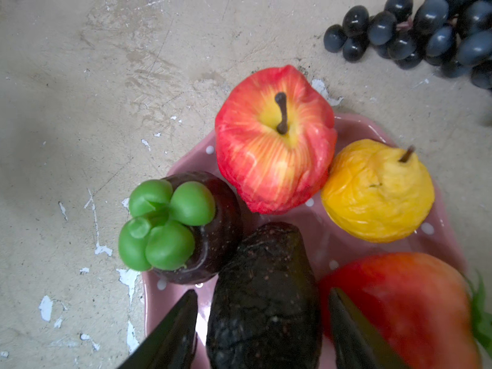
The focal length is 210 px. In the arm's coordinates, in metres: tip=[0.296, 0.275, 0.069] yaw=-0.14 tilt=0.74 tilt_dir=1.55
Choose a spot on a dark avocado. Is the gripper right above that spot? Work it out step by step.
Dark avocado: at (264, 319)
Going straight down, the gripper lands at: (262, 302)
Offset right in the picture ≈ 0.001 m
Offset up in the picture ≈ -0.003 m
Picture right, in the arm's axes = (cos(yaw), sin(yaw)) = (cos(-0.14), sin(-0.14)) = (0.990, -0.140)
Picture up, in the arm's axes = (-sin(yaw), cos(yaw)) = (0.140, 0.990)
Move = offset right * picture right + offset up * picture up = 0.001 * (0.990, -0.140) + (-0.003) * (0.140, 0.990) = (0.001, -0.003) m
New position = tip + move = (0.296, 0.275) + (0.001, -0.003) = (0.297, 0.272) m
Length of the move = sqrt(0.001^2 + (-0.003)^2) = 0.003 m
Lined up (within 0.02 m)? 0.003 < 0.02, so yes
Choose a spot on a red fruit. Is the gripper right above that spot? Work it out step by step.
Red fruit: at (408, 303)
Going straight down, the gripper lands at: (262, 302)
Offset right in the picture ≈ 0.062 m
Offset up in the picture ≈ 0.002 m
Picture right, in the arm's axes = (cos(yaw), sin(yaw)) = (cos(-0.14), sin(-0.14)) = (0.990, -0.140)
Picture up, in the arm's axes = (-sin(yaw), cos(yaw)) = (0.140, 0.990)
Move = offset right * picture right + offset up * picture up = 0.062 * (0.990, -0.140) + 0.002 * (0.140, 0.990) = (0.062, -0.007) m
New position = tip + move = (0.296, 0.275) + (0.062, -0.007) = (0.358, 0.268) m
Length of the move = sqrt(0.062^2 + (-0.007)^2) = 0.062 m
Lined up (within 0.02 m)? 0.062 >= 0.02, so no
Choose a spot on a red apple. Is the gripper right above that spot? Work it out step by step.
Red apple: at (273, 140)
Going straight down, the gripper lands at: (262, 302)
Offset right in the picture ≈ 0.006 m
Offset up in the picture ≈ 0.063 m
Picture right, in the arm's axes = (cos(yaw), sin(yaw)) = (cos(-0.14), sin(-0.14)) = (0.990, -0.140)
Picture up, in the arm's axes = (-sin(yaw), cos(yaw)) = (0.140, 0.990)
Move = offset right * picture right + offset up * picture up = 0.006 * (0.990, -0.140) + 0.063 * (0.140, 0.990) = (0.015, 0.062) m
New position = tip + move = (0.296, 0.275) + (0.015, 0.062) = (0.311, 0.337) m
Length of the move = sqrt(0.015^2 + 0.062^2) = 0.064 m
Lined up (within 0.02 m)? 0.064 >= 0.02, so no
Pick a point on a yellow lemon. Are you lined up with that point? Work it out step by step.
Yellow lemon: at (378, 192)
Going straight down, the gripper lands at: (262, 302)
Offset right in the picture ≈ 0.053 m
Offset up in the picture ≈ 0.047 m
Picture right, in the arm's axes = (cos(yaw), sin(yaw)) = (cos(-0.14), sin(-0.14)) = (0.990, -0.140)
Picture up, in the arm's axes = (-sin(yaw), cos(yaw)) = (0.140, 0.990)
Move = offset right * picture right + offset up * picture up = 0.053 * (0.990, -0.140) + 0.047 * (0.140, 0.990) = (0.059, 0.039) m
New position = tip + move = (0.296, 0.275) + (0.059, 0.039) = (0.355, 0.314) m
Length of the move = sqrt(0.059^2 + 0.039^2) = 0.071 m
Lined up (within 0.02 m)? 0.071 >= 0.02, so no
